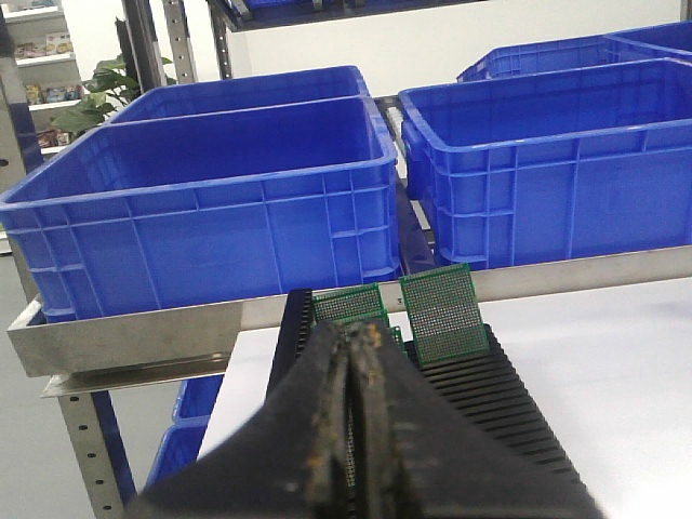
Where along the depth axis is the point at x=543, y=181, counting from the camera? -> 56.0 centimeters
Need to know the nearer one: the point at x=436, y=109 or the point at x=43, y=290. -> the point at x=43, y=290
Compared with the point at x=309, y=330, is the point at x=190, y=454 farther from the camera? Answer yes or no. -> yes
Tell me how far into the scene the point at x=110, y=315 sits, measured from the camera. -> 60.3 centimeters
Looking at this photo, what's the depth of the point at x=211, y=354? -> 62.0 centimeters
